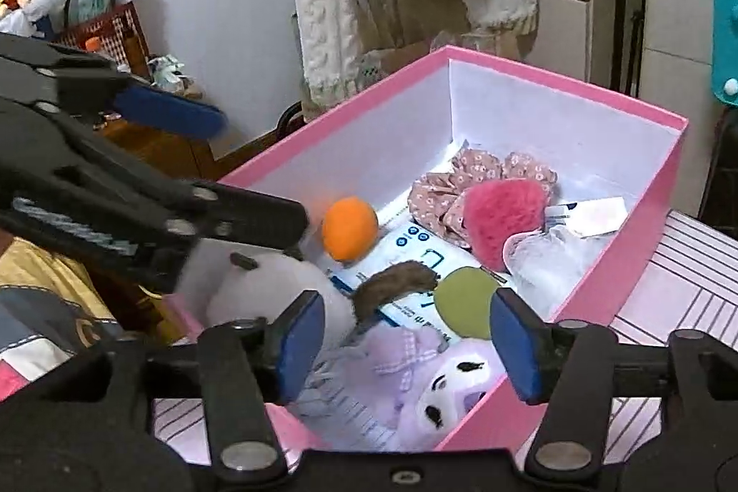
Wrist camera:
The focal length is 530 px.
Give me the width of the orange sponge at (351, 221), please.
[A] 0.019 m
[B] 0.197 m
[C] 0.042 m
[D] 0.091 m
C
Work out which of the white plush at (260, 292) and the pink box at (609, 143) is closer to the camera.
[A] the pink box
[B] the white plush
B
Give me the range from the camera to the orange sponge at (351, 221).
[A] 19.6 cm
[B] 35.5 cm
B
